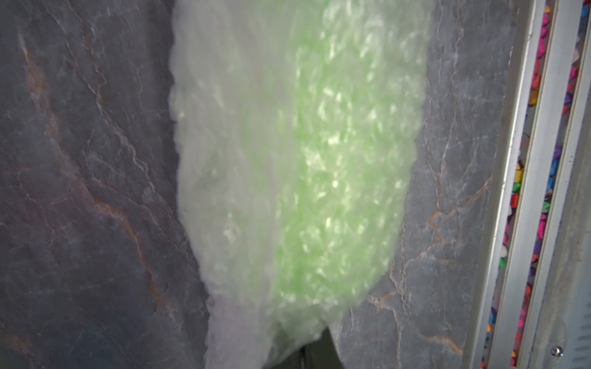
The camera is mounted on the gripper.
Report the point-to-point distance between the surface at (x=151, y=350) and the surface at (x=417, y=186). 223 mm
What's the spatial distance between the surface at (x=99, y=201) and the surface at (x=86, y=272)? 49 mm
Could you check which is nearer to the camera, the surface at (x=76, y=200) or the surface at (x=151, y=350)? the surface at (x=76, y=200)
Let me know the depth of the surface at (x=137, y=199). 133 mm
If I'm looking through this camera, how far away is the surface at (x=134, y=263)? 140 mm
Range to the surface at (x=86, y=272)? 138 mm
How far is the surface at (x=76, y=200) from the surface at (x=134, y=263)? 50 mm
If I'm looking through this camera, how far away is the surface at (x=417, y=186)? 148 mm
